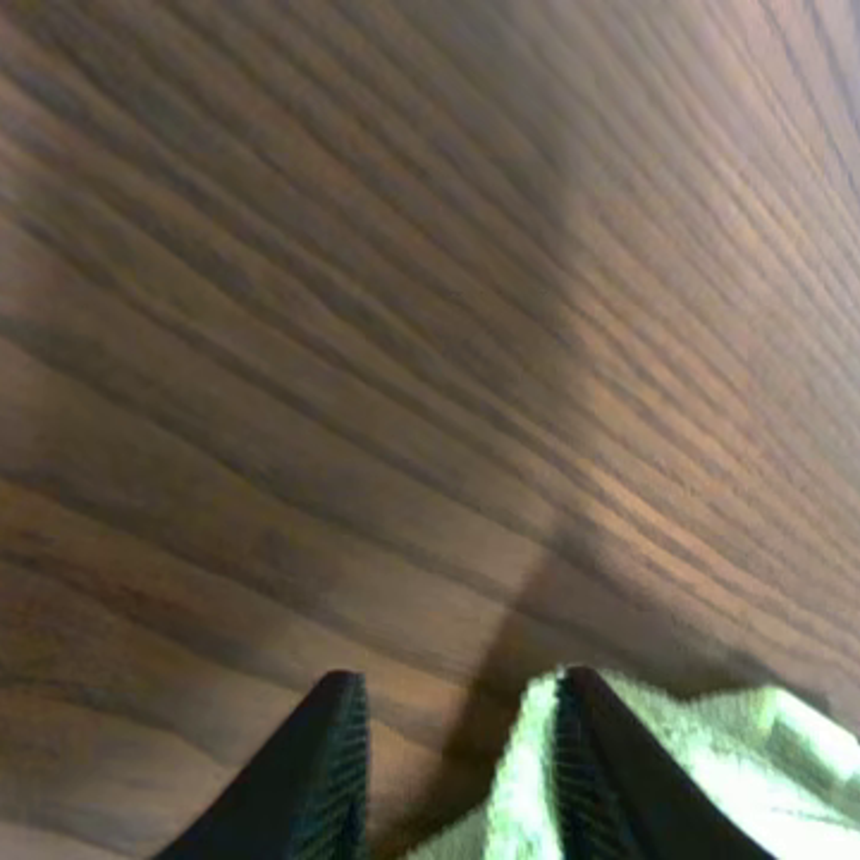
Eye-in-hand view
Q: Work out how far the gripper fingertips are from the green cloth at column 820, row 801.
a: 83 mm
b: 169 mm
A: b
